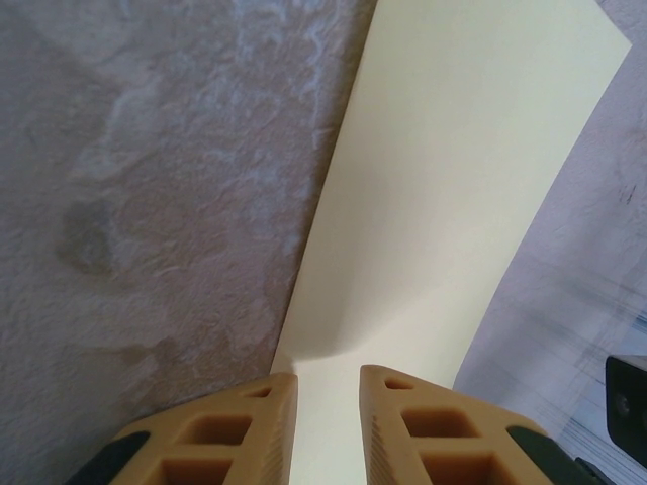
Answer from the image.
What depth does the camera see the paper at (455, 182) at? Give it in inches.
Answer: 3.9 inches
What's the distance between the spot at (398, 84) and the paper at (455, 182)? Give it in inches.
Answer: 1.4 inches
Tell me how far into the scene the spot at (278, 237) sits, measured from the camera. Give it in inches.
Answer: 2.8 inches
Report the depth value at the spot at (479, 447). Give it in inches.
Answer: 2.3 inches
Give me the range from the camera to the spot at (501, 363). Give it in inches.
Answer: 7.8 inches
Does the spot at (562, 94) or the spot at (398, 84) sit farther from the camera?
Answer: The spot at (562, 94)
